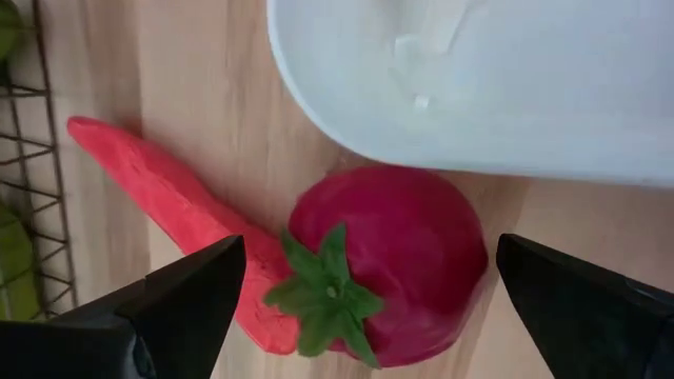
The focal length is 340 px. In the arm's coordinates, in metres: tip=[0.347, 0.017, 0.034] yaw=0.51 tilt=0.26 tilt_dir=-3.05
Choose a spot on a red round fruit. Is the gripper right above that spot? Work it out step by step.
Red round fruit: pixel (384, 278)
Spot straight below the gripper: (371, 252)
Gap right in the picture: about 0.007 m
Gap up in the picture: about 0.002 m
Picture right, in the arm's axes = (cos(yaw), sin(yaw)) = (cos(0.51), sin(0.51)) = (0.873, 0.488)
Picture up, in the arm's axes = (-sin(yaw), cos(yaw)) = (-0.488, 0.873)
Move = gap right * picture right + gap up * picture up = 0.007 * (0.873, 0.488) + 0.002 * (-0.488, 0.873) = (0.005, 0.005) m
Goal = tip + move = (0.347, 0.017) + (0.005, 0.005) = (0.352, 0.022) m
Distance to move = sqrt(0.005^2 + 0.005^2) = 0.007 m
Lined up (within 0.02 m)? 0.007 < 0.02, so yes
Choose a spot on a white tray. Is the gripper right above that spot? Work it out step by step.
White tray: pixel (474, 84)
Spot straight below the gripper: (371, 252)
Gap right in the picture: about 0.031 m
Gap up in the picture: about 0.054 m
Picture right, in the arm's axes = (cos(yaw), sin(yaw)) = (cos(0.51), sin(0.51)) = (0.873, 0.488)
Picture up, in the arm's axes = (-sin(yaw), cos(yaw)) = (-0.488, 0.873)
Move = gap right * picture right + gap up * picture up = 0.031 * (0.873, 0.488) + 0.054 * (-0.488, 0.873) = (0.001, 0.062) m
Goal = tip + move = (0.347, 0.017) + (0.001, 0.062) = (0.348, 0.079) m
Distance to move = sqrt(0.001^2 + 0.062^2) = 0.062 m
Lined up (within 0.02 m)? 0.062 >= 0.02, so no
